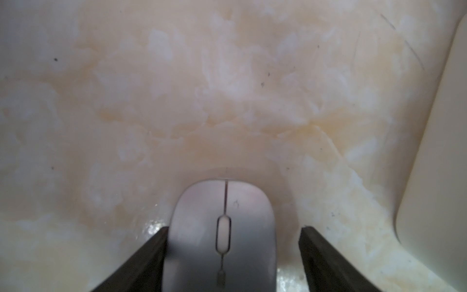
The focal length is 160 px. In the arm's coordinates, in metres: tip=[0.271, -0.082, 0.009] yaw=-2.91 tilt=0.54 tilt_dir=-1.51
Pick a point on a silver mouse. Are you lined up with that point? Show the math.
Silver mouse: at (221, 237)
Where the gripper would land: (235, 236)
Gap right in the image ≈ -0.009 m
Gap up in the image ≈ 0.006 m
Image right, in the arm's axes = (cos(yaw), sin(yaw)) = (cos(-2.91), sin(-2.91)) = (-0.973, -0.230)
Image up, in the arm's axes = (-sin(yaw), cos(yaw)) = (0.230, -0.973)
Move = gap right × image right + gap up × image up = -0.009 × (-0.973, -0.230) + 0.006 × (0.230, -0.973) = (0.010, -0.004) m
Goal = tip + move = (0.271, -0.082) + (0.010, -0.004) = (0.281, -0.086) m
Length of the move = √(0.010² + (-0.004)²) = 0.011 m
Lined up (within 0.02 m)? 0.011 < 0.02, so yes
